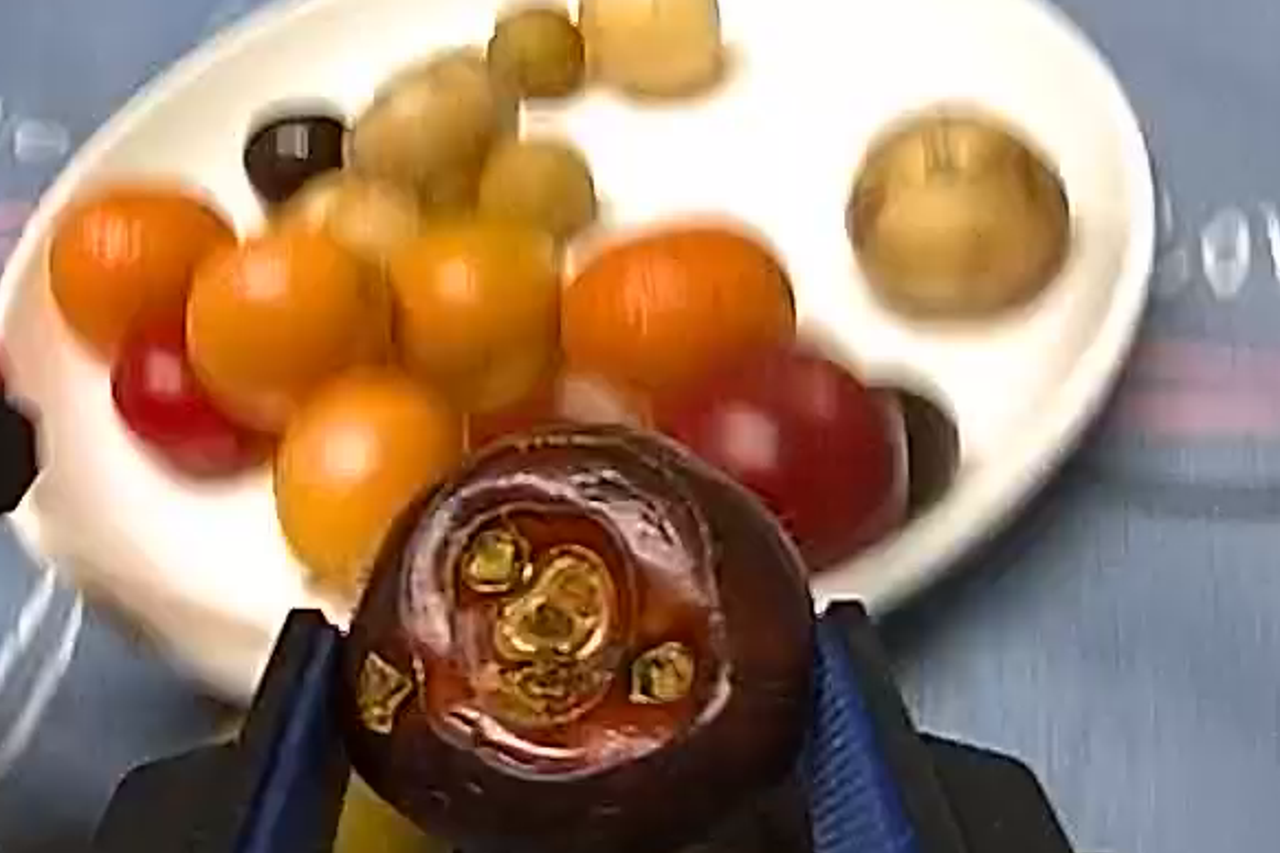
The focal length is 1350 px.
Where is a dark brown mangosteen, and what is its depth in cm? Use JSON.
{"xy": [583, 682], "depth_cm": 10.7}
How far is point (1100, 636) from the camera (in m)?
0.214
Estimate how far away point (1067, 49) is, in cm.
29.0
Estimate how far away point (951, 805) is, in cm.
8.5
